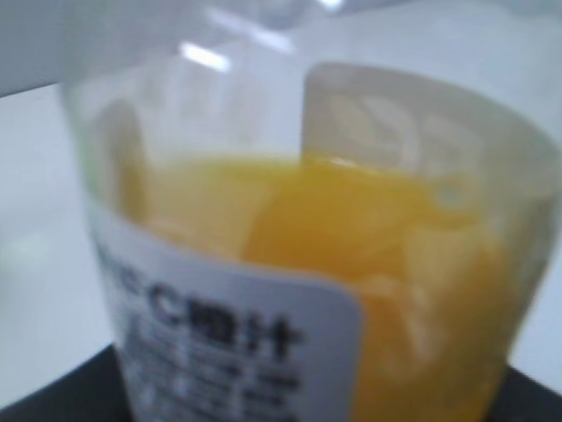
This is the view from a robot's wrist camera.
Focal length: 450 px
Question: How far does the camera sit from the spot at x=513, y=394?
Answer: 0.070 m.

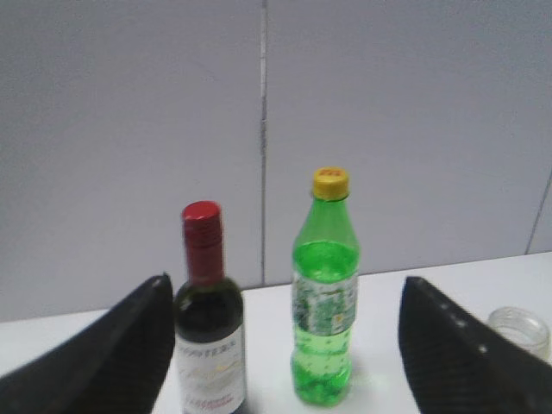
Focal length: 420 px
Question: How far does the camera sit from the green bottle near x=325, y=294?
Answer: 0.358 m.

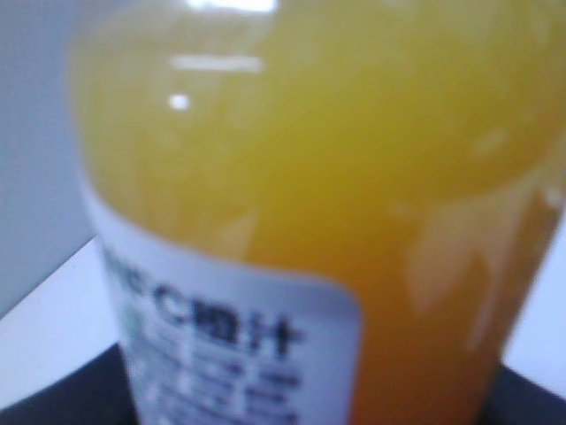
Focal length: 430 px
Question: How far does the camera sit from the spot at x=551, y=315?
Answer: 0.179 m.

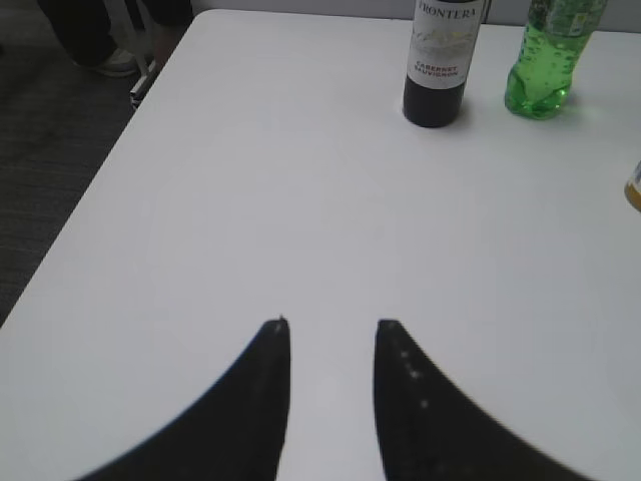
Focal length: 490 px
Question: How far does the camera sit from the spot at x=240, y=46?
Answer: 0.658 m.

